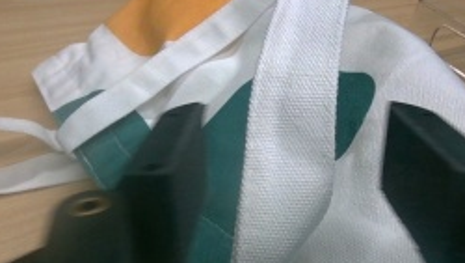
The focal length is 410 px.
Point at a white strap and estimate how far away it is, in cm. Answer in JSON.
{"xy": [51, 170], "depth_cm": 26.7}
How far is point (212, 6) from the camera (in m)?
0.297
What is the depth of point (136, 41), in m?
0.308
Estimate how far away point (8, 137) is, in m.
0.284
